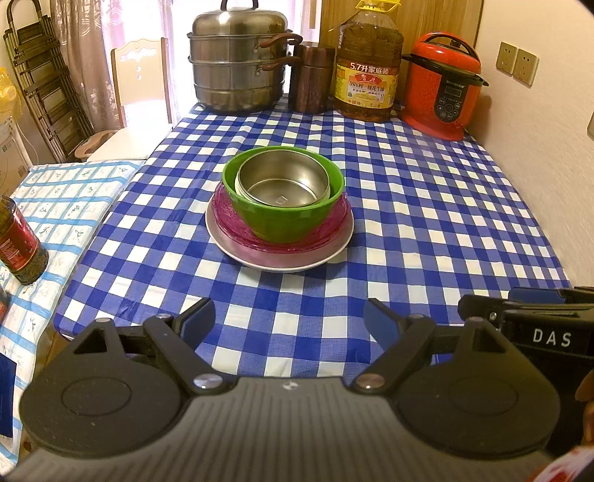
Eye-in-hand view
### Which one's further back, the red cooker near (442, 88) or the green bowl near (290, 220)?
My answer is the red cooker.

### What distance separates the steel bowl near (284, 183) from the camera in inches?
15.4 in, roughly.

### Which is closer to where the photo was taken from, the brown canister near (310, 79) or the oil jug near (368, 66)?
The oil jug.

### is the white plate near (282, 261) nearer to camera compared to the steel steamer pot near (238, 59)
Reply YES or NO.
YES.

